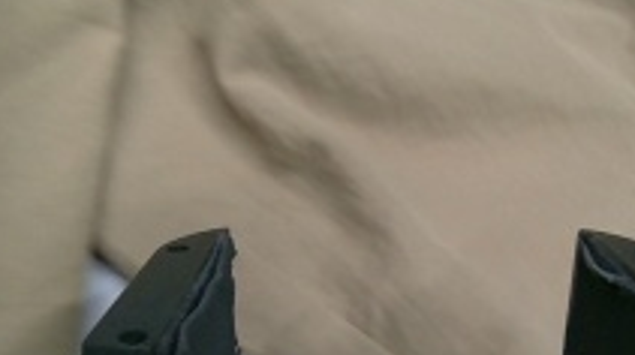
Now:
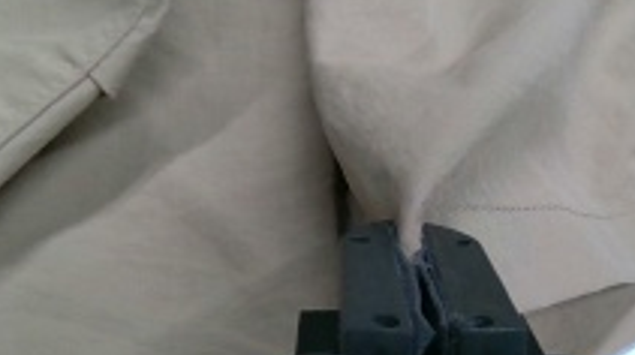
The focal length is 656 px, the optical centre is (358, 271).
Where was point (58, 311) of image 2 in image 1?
out of view
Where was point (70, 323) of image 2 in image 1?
out of view
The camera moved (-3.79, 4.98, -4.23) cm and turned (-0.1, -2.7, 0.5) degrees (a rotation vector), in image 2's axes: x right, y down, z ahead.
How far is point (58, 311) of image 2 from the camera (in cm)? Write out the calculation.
In image 1: out of view, so can't triangulate
Estimated depth ≈ 12.9 cm
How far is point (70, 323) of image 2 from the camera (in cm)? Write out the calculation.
In image 1: out of view, so can't triangulate
Estimated depth ≈ 12.9 cm
